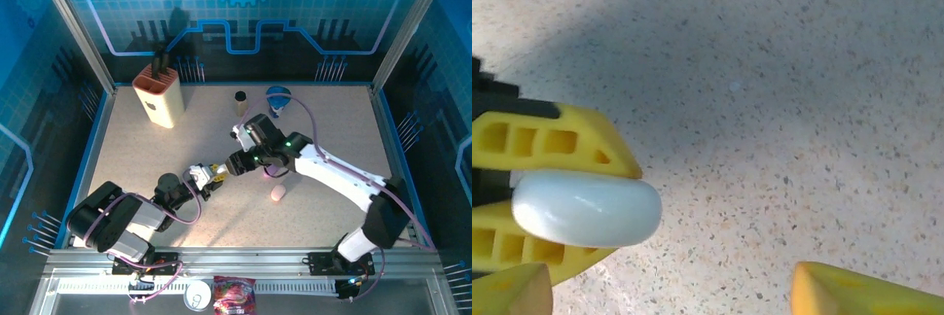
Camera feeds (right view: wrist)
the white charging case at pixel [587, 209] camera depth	123 millimetres
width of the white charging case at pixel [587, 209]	22 millimetres
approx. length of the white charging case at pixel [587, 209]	48 millimetres
